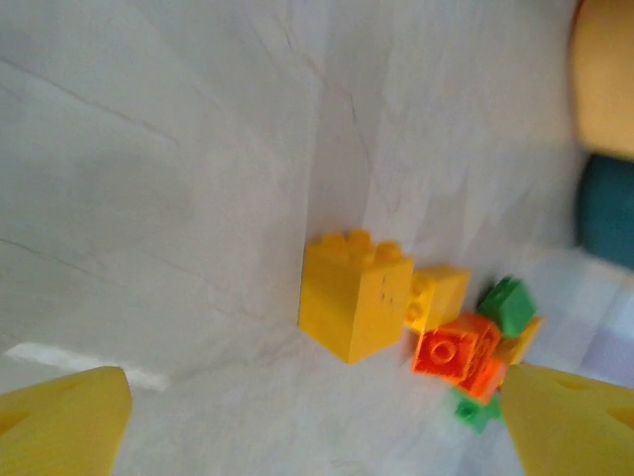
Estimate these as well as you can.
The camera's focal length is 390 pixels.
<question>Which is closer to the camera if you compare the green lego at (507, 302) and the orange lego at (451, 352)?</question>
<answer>orange lego</answer>
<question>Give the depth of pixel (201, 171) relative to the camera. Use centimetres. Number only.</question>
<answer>11.9</answer>
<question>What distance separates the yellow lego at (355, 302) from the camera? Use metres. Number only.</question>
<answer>0.140</answer>
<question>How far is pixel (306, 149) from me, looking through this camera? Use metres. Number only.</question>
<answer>0.143</answer>
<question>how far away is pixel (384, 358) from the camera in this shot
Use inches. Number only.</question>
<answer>8.9</answer>
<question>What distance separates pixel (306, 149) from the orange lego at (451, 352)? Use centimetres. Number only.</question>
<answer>15.7</answer>
